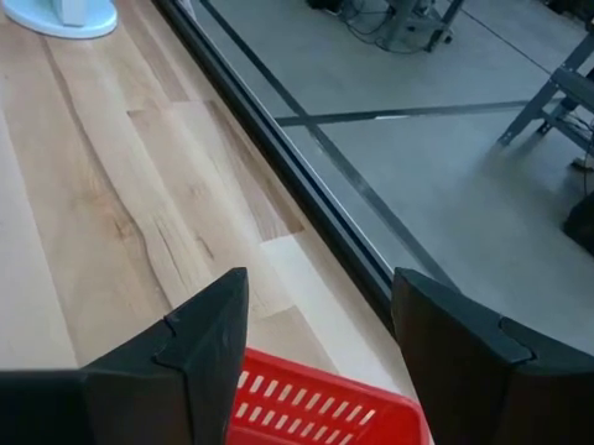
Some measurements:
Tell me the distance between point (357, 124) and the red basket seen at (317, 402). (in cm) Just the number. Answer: 212.9
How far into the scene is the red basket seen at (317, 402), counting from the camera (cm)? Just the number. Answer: 19.0
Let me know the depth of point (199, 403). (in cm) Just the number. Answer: 6.4
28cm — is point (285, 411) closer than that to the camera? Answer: yep
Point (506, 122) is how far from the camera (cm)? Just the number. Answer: 286.5
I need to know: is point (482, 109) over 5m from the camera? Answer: nope
